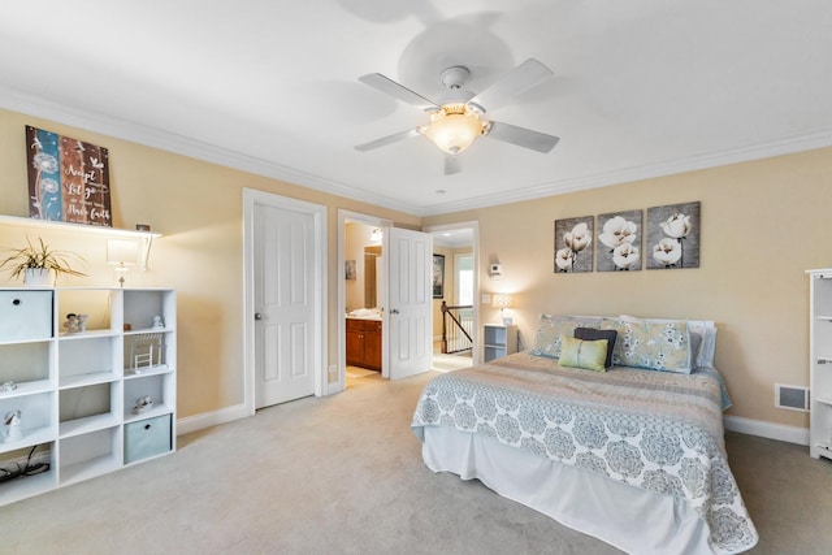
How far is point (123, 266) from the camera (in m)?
2.66
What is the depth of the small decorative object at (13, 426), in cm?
222.9
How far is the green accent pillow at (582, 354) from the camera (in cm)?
297.7
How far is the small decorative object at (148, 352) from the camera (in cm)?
288.3
